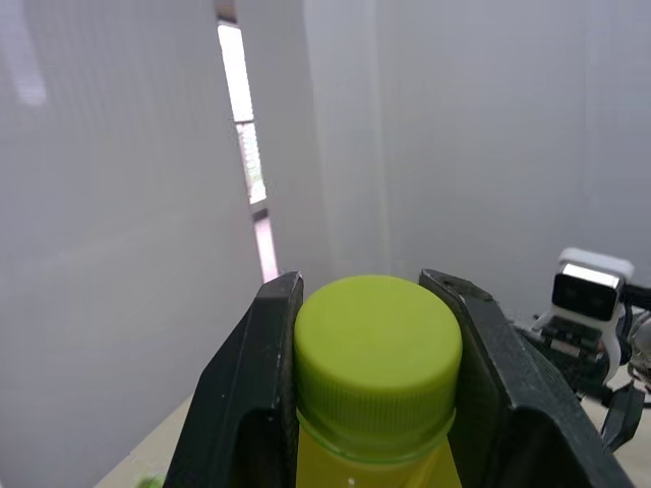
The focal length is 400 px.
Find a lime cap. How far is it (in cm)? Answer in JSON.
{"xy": [376, 346], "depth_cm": 7.0}
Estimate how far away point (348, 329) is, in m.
0.074
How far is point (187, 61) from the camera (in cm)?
84.5
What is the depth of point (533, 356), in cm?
6.6
